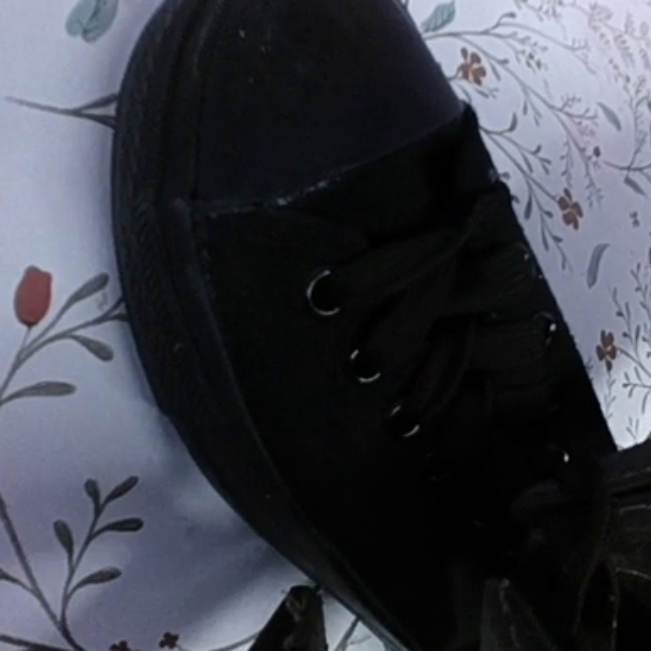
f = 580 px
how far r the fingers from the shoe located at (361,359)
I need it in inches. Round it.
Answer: 2 in
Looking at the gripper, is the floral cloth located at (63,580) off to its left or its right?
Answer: left
